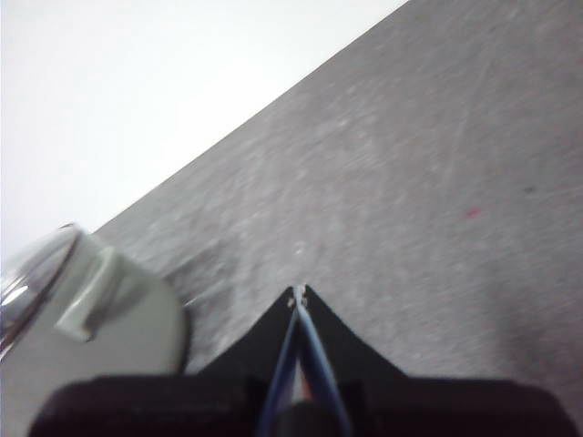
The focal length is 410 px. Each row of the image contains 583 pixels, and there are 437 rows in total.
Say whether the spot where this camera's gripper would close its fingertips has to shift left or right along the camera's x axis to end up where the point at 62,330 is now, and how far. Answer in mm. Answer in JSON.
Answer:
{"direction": "left", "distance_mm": 162}

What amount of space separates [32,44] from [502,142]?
2.659 feet

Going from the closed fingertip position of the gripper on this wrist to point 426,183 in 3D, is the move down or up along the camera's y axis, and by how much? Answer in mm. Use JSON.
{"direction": "up", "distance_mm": 53}

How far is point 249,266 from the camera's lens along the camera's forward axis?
0.418 metres

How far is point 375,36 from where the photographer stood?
0.643 meters

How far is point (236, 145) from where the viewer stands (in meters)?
0.737

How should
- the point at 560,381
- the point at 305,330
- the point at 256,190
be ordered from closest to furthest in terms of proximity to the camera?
1. the point at 305,330
2. the point at 560,381
3. the point at 256,190

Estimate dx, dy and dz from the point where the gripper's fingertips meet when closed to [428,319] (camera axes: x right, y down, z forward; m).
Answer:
(0.077, 0.034, 0.110)

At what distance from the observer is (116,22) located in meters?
0.713

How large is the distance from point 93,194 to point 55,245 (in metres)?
0.578

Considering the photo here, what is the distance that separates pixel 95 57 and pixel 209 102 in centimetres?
21.5

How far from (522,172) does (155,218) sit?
2.067 ft

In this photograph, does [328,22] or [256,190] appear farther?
[328,22]

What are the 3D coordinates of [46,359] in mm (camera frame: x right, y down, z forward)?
(-168, 94, 274)

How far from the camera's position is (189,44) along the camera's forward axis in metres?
0.729

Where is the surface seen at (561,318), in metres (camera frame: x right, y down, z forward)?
(0.126, 0.048, 0.197)

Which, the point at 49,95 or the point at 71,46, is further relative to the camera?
the point at 49,95

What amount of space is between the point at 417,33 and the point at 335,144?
0.205 m

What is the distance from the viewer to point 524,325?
206mm

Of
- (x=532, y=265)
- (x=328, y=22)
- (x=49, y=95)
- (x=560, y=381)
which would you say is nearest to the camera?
(x=560, y=381)

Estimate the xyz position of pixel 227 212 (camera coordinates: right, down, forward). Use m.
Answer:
(-0.096, -0.006, 0.552)

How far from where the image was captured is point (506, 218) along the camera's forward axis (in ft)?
0.837

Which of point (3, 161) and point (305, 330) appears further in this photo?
point (3, 161)

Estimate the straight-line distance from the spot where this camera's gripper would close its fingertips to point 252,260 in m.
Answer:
0.292

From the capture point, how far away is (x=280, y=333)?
0.096 m

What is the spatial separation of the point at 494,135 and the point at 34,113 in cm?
86.3

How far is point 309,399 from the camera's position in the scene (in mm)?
99
